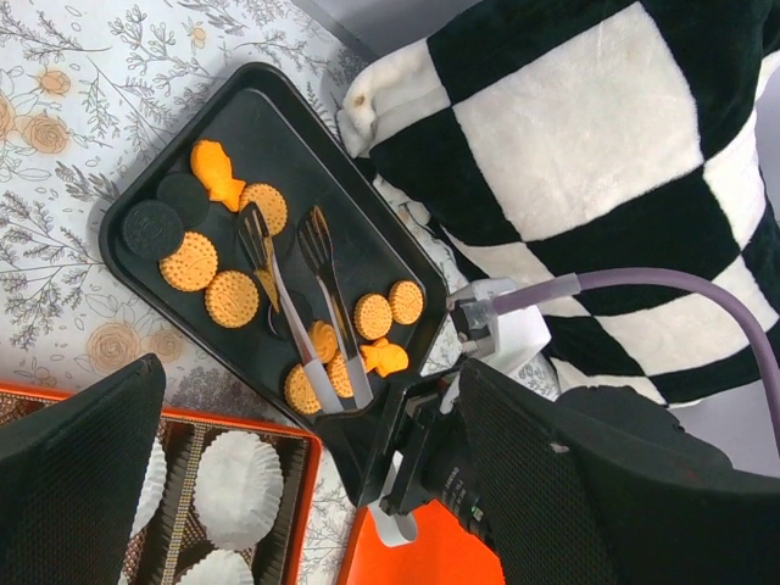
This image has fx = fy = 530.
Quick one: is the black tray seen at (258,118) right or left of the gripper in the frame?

left

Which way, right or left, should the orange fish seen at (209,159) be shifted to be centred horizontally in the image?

right

